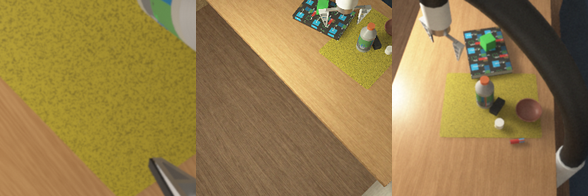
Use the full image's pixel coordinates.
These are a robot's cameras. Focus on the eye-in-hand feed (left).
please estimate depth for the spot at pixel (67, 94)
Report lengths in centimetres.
~40.0 cm

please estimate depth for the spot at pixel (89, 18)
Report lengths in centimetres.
~37.6 cm

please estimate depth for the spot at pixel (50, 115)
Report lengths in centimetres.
~40.4 cm

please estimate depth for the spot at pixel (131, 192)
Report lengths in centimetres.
~45.3 cm

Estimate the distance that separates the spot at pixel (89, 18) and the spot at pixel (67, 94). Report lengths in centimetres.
~6.9 cm

